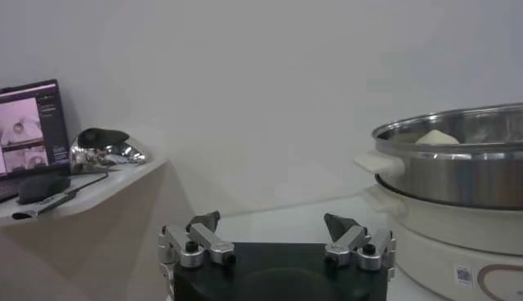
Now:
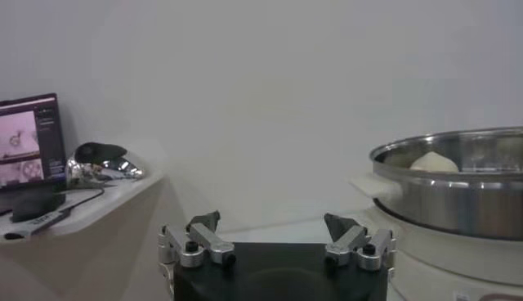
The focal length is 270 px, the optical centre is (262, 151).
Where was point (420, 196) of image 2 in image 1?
[422, 170]
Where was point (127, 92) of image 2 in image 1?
[127, 76]
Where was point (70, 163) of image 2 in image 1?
[74, 149]
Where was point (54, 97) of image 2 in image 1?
[55, 83]
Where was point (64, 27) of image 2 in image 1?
[61, 11]
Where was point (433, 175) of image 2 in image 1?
[436, 148]
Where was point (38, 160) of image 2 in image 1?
[42, 147]
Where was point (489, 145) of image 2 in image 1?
[493, 122]
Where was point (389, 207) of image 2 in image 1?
[391, 183]
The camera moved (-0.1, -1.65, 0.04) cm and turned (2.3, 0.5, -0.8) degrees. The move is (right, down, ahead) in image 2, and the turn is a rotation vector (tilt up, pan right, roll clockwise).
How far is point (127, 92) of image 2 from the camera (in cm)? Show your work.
Same point in image 1: (127, 76)
Lens distortion: small
Without the rotation = (127, 76) rotated by (-2.3, -0.5, 0.8) degrees = (126, 85)
Disparity in y = 85 − 92 = -7 px, too small to triangulate
Depth by eye ≈ 72.5 cm
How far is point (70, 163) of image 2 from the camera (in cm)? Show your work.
Same point in image 1: (74, 149)
Lens distortion: small
Without the rotation = (74, 149) rotated by (-2.3, -0.5, 0.8) degrees = (70, 157)
Disparity in y = 157 − 163 = -6 px, too small to triangulate
Depth by eye ≈ 67.3 cm
